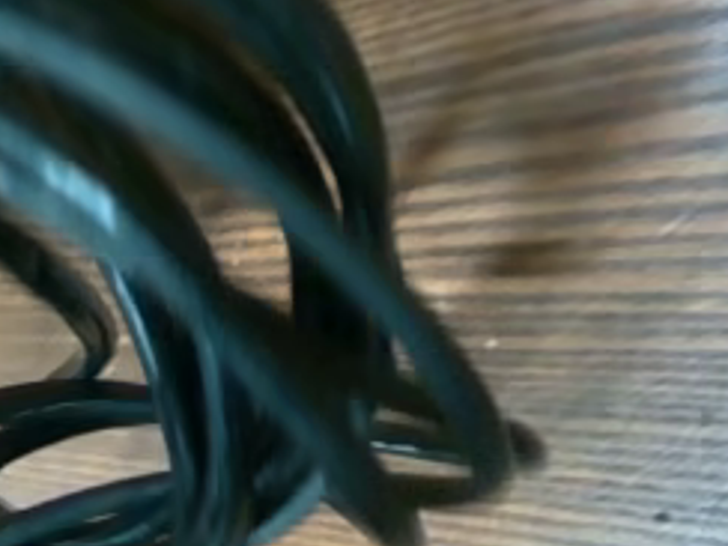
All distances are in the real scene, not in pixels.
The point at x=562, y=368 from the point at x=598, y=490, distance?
21 millimetres
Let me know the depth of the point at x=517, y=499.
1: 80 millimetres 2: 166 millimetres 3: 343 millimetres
2
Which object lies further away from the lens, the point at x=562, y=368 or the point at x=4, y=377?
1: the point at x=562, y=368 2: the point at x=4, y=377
2
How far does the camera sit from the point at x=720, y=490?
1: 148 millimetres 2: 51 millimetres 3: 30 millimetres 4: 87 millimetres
1
